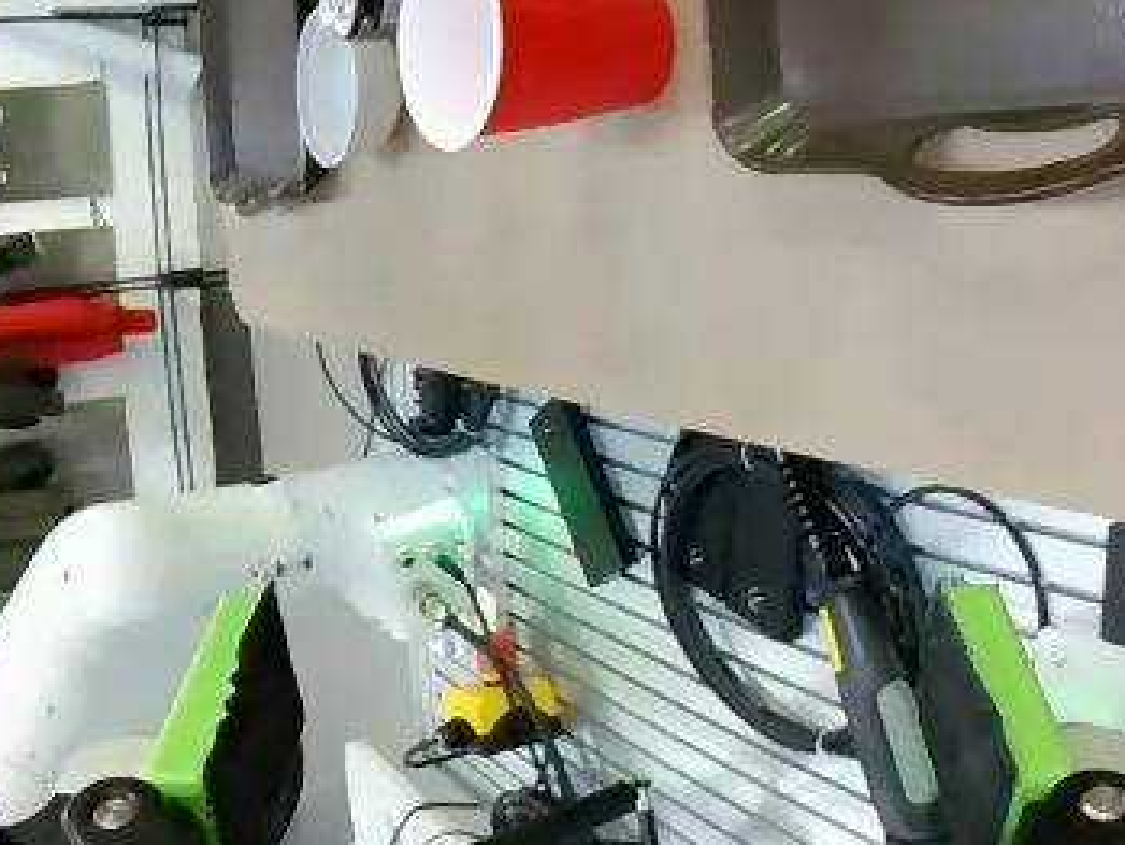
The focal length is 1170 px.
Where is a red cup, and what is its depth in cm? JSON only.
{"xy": [517, 43], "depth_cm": 49.2}
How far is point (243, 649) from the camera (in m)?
0.132
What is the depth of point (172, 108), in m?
3.782
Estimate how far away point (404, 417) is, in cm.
113.3
